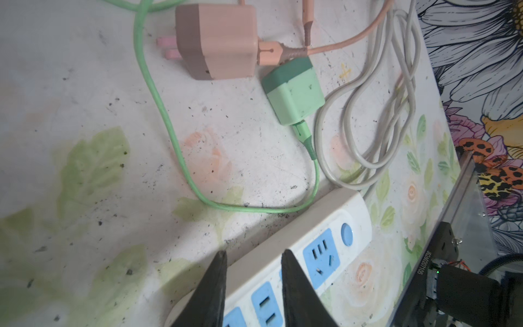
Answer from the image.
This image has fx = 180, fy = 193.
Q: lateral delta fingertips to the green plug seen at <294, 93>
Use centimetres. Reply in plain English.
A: 3.2 cm right.
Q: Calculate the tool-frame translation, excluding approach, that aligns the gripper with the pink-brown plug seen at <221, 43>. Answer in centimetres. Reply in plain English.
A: The gripper should go 1.9 cm left and 9.6 cm up.
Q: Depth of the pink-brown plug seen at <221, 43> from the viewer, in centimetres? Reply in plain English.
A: Around 10.3 cm.
